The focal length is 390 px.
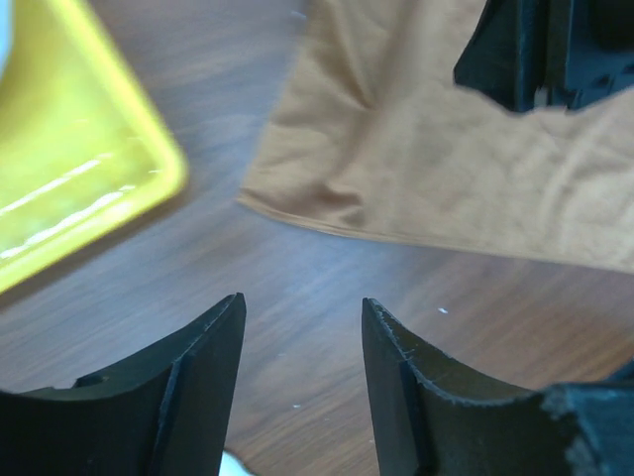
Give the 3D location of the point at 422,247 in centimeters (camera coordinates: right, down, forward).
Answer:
(8.6, 0.5, 33.4)

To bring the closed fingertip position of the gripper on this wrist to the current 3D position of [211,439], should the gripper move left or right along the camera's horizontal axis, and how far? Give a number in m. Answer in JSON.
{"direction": "left", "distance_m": 0.022}

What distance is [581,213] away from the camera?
0.371 m

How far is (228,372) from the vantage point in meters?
0.120

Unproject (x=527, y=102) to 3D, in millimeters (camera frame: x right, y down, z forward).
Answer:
(105, -71, 196)

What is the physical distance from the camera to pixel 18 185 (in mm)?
258

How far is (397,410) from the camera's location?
0.264 feet

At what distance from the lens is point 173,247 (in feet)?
0.941

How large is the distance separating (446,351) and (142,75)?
1.093 feet

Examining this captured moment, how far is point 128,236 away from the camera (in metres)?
0.279

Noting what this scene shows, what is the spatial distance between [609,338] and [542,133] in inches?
8.85

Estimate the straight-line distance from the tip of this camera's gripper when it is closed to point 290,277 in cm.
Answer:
16.2

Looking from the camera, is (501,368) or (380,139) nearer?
(380,139)

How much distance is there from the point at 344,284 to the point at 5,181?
25.1 cm

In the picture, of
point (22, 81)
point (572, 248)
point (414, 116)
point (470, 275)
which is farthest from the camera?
point (572, 248)

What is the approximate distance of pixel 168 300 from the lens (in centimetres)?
29.0

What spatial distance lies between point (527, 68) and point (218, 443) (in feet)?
0.677

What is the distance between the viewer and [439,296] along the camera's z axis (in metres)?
0.342

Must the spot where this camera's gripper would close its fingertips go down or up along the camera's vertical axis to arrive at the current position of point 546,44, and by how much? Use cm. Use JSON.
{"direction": "up", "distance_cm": 11.6}

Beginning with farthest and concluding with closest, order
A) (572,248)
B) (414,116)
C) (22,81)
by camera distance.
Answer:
(572,248) → (414,116) → (22,81)

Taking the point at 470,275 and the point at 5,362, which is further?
the point at 470,275

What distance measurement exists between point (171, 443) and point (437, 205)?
29.8 cm

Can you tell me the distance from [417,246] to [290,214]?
11.3cm

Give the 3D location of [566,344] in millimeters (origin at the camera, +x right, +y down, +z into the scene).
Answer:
(242, 103, 381)

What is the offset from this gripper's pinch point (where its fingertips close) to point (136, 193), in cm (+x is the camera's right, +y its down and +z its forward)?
(-10.0, -5.2, 7.3)

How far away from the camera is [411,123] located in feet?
1.054
